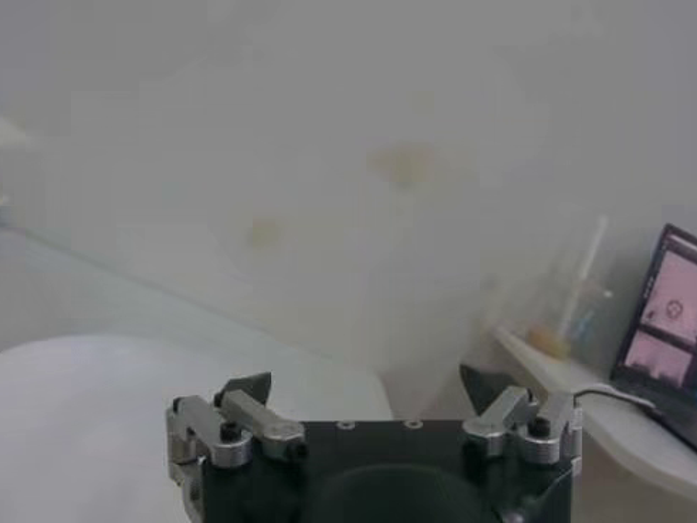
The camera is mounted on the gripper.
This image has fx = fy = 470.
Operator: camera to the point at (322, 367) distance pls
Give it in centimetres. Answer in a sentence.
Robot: Relative to the camera, the point at (322, 367) sits at a depth of 70.4 cm.
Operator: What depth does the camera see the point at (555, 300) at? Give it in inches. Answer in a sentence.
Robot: The camera sees the point at (555, 300) at a depth of 29.0 in.
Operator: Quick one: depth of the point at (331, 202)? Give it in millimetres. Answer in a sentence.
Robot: The estimated depth of the point at (331, 202) from the camera is 697 mm.
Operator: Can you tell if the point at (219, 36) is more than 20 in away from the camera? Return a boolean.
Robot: True
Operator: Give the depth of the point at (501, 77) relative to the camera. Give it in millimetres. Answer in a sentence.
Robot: The z-distance from the camera to the point at (501, 77) is 669 mm.
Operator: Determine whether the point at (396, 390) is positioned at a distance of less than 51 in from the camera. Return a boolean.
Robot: True
